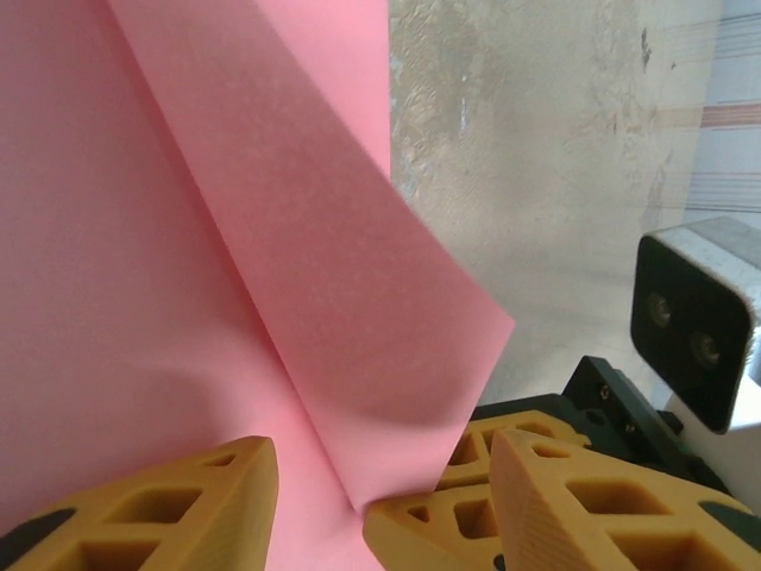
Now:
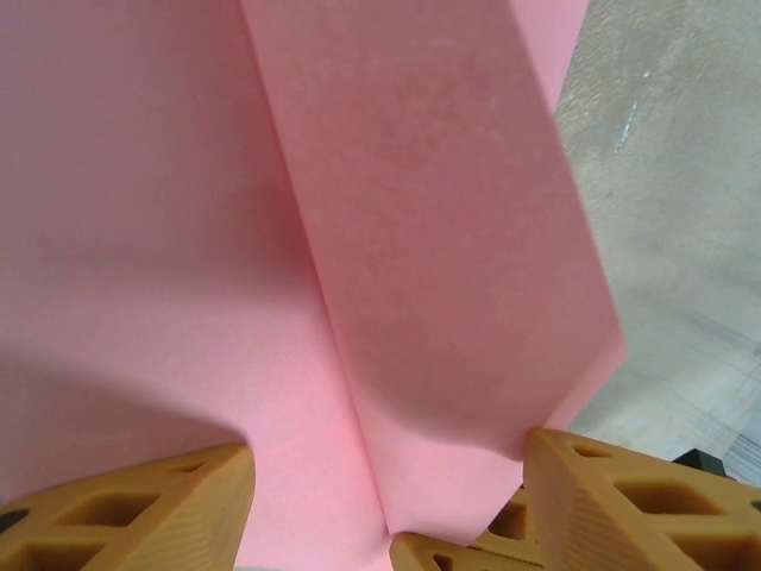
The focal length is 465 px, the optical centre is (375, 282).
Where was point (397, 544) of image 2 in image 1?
[370, 514]
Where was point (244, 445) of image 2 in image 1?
moved
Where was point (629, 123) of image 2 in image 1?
[463, 114]
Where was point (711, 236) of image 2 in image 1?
[557, 210]
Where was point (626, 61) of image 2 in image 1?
[446, 67]
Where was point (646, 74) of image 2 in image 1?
[463, 78]
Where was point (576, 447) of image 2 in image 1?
on the gripper
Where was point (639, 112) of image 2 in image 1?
[468, 106]
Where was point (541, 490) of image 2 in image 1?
on the gripper
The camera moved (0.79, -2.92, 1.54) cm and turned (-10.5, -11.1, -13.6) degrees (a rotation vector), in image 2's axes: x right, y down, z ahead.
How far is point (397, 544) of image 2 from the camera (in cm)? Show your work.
In image 1: (370, 514)
Lens distortion: small
Without the rotation = (370, 514) rotated by (10.5, 11.1, 13.6) degrees = (416, 420)
Shift in y = 420 - 544 = -124 px
Pixels from centre = 420 - 282 = 138 px
Depth = (focal length * move down - pixels from centre * move ahead) / shift = (465 * (-2.92) - 138 * 1.54) / (-124) = (-1357.8 - 212.52) / (-124) = -1570.32 / (-124) = 12.7 cm
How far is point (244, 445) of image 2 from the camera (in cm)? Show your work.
In image 1: it moved, so can't triangulate
Estimated depth ~ 9.1 cm
